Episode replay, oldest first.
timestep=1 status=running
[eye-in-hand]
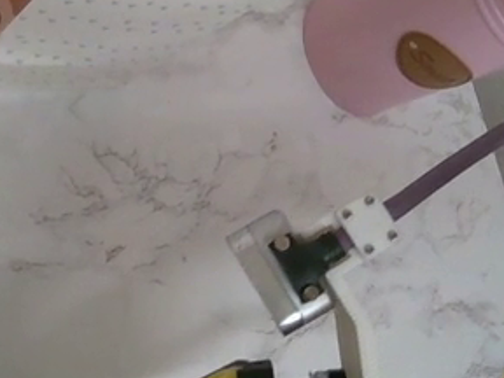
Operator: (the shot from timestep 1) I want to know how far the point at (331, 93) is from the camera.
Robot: 53.0 centimetres
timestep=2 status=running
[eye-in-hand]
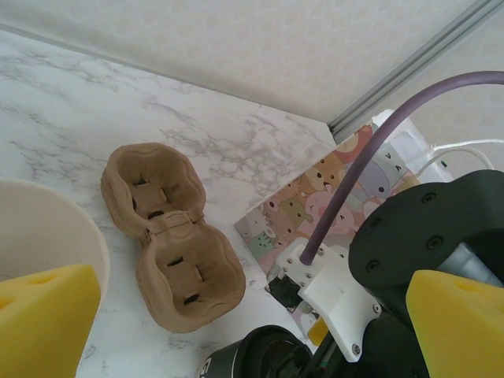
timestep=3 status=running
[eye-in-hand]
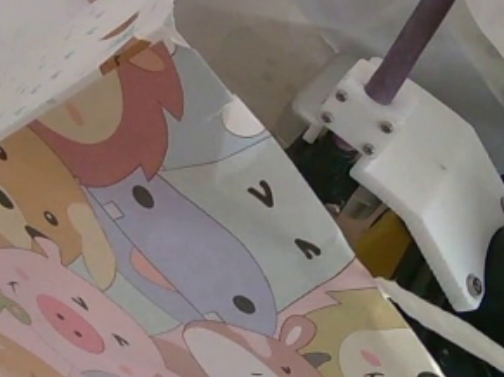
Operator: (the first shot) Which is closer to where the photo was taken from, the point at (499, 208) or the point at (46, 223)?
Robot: the point at (46, 223)
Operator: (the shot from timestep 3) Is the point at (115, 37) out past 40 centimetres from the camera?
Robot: no
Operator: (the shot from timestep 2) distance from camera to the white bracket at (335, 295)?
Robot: 19.8 centimetres
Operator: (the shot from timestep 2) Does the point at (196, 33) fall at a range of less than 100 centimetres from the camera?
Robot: yes
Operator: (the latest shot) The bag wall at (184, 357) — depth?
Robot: 20.2 centimetres
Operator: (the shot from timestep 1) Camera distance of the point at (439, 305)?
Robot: 57.0 centimetres
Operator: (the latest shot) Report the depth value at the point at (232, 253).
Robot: 16.0 centimetres
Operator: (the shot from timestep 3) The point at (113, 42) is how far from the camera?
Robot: 14.5 centimetres
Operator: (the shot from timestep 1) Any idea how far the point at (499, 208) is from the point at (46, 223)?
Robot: 44.2 centimetres
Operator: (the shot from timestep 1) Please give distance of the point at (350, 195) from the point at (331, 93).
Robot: 7.8 centimetres
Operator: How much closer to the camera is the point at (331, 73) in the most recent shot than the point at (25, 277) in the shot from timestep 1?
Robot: 13.6 centimetres
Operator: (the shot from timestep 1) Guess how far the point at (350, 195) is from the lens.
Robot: 52.8 centimetres
